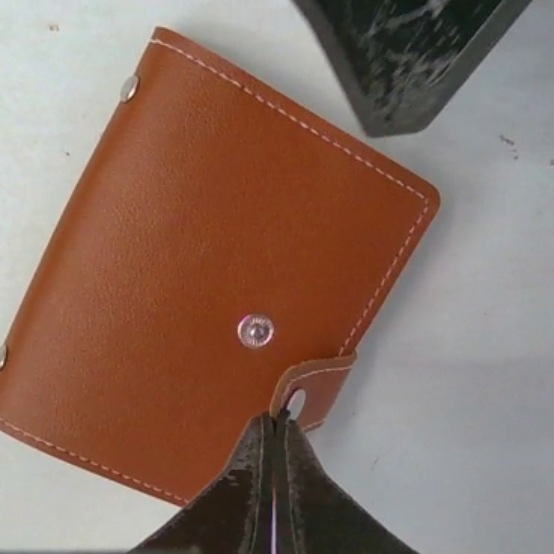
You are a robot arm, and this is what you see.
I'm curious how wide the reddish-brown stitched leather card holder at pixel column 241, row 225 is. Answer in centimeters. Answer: 7.9 cm
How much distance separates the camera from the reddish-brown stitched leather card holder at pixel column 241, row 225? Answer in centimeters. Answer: 15.5 cm
